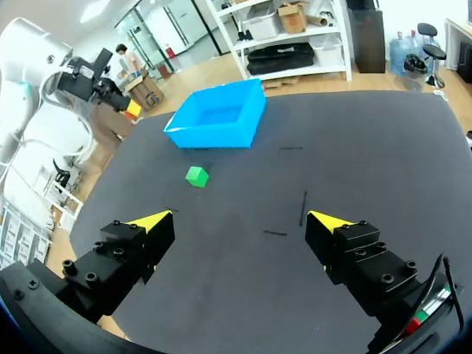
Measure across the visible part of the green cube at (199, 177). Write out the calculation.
Physical span ~ 4.5 cm
Endpoints: (187, 172), (207, 181)
Span in the image = sqrt((207 - 187)**2 + (181 - 172)**2) = 22 px
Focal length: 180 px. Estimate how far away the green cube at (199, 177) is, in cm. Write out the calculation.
Distance from the camera = focal length * physical span / span in the image = 180 * 4.5 / 22 = 36.8 cm
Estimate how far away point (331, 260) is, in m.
0.072
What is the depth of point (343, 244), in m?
0.065
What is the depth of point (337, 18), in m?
1.104
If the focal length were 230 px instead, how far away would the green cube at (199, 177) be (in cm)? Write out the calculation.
Distance from the camera = focal length * physical span / span in the image = 230 * 4.5 / 22 = 47.0 cm
